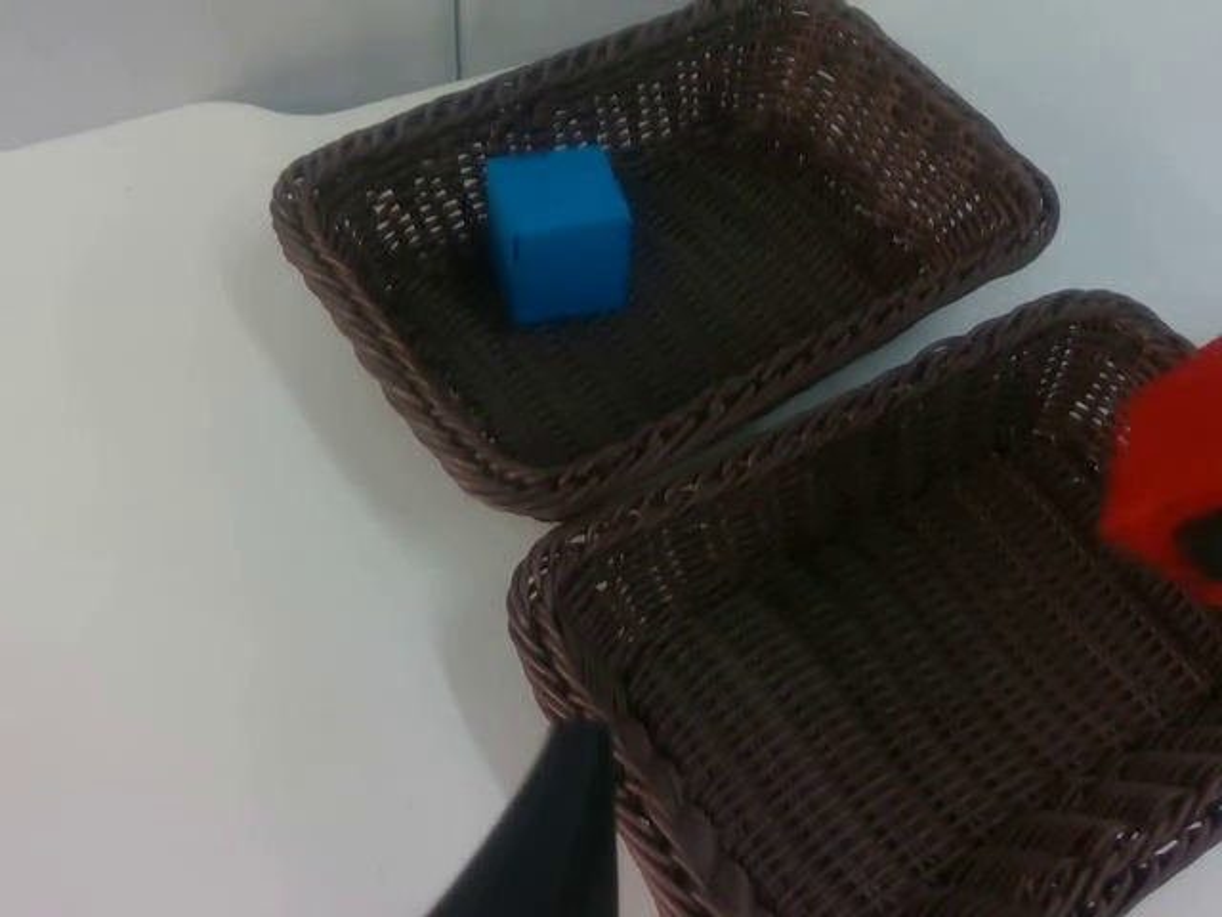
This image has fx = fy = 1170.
width of the blue cube in scene (metres) = 0.058
the blue cube depth (from camera) (metres) = 0.469
